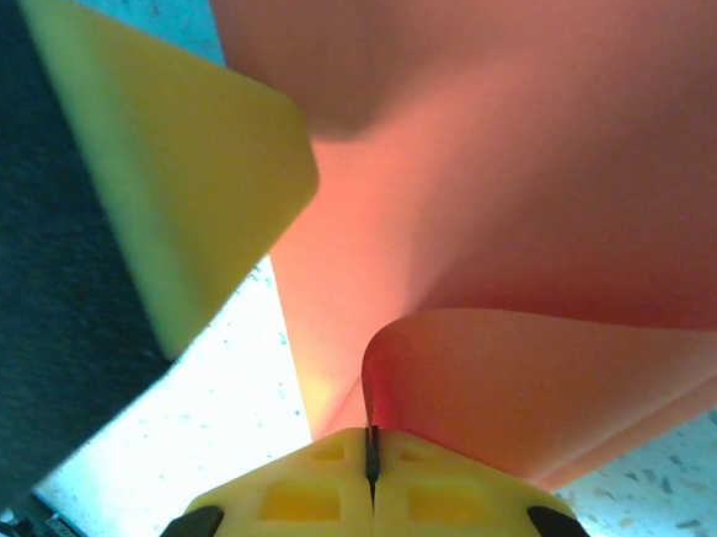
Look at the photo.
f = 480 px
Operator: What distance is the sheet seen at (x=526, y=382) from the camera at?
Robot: 0.080 meters
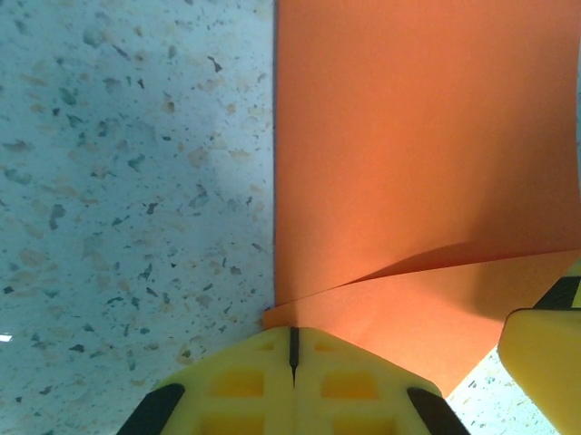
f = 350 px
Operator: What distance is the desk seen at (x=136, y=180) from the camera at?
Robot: 0.071 meters
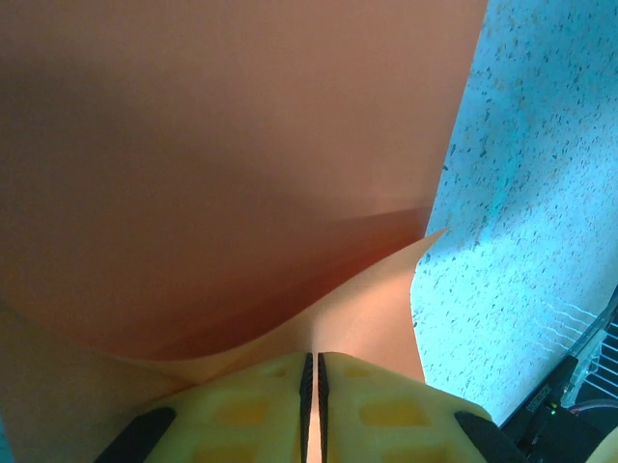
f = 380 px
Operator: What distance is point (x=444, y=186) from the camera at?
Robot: 0.106 meters
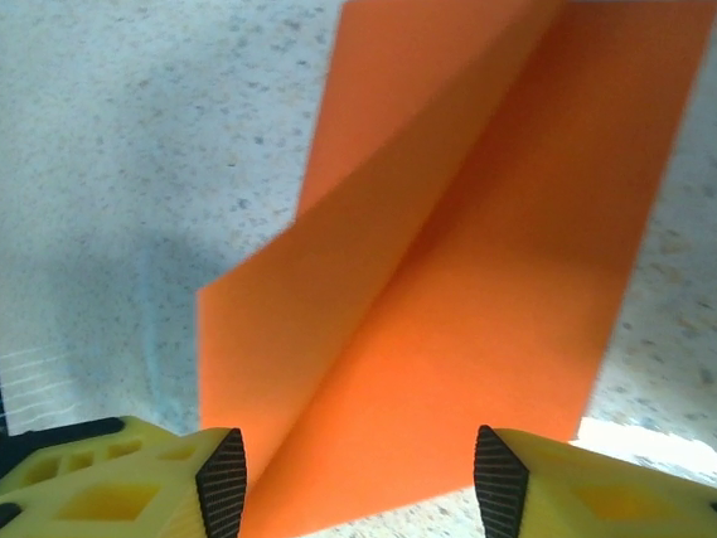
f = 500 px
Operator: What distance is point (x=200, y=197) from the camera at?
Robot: 0.211 meters
